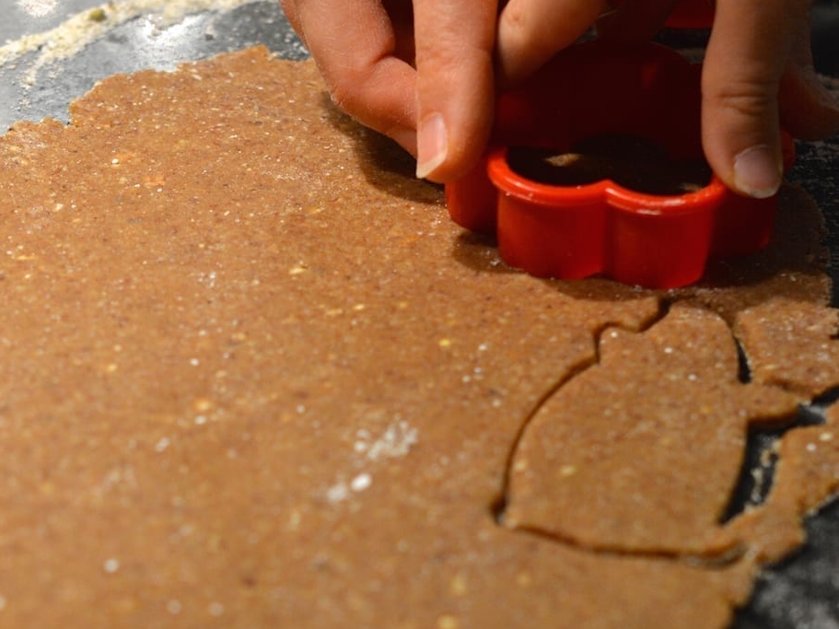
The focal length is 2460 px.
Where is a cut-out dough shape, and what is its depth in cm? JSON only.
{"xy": [644, 441], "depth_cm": 44.1}
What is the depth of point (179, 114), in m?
0.517
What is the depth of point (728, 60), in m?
0.447
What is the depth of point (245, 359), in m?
0.456
